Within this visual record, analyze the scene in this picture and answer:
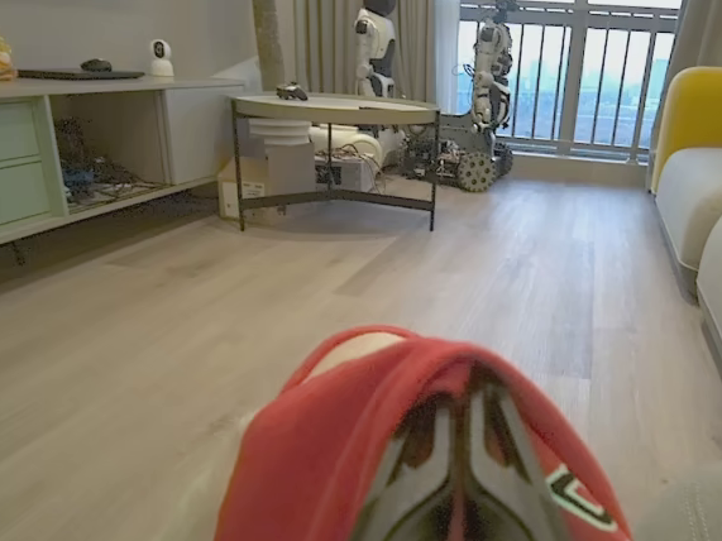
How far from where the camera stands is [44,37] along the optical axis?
2238mm

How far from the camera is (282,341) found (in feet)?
4.874

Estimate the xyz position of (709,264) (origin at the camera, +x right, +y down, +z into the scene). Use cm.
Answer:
(85.6, -1.4, 143.4)

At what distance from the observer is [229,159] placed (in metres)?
2.478

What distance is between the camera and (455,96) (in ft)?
11.957

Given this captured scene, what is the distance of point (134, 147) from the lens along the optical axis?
2236 millimetres

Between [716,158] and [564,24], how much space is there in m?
1.819

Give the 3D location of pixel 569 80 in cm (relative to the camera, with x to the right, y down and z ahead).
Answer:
(123.5, -113.0, 359.8)

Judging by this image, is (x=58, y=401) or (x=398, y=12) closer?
(x=58, y=401)

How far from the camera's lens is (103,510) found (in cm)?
95.4

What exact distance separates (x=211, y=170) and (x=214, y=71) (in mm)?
864

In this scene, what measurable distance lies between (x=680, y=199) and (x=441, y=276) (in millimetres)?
827

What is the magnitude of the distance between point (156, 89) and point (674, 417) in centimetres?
181.5

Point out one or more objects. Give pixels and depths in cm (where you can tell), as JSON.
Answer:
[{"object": "low table", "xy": [331, 113], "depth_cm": 223.9}, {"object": "fabric", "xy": [306, 503]}, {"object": "window", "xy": [558, 61]}]

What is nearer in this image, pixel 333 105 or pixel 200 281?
pixel 200 281

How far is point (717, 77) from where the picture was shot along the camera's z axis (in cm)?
243.9

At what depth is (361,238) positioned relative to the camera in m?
2.309

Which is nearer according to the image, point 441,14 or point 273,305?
point 273,305
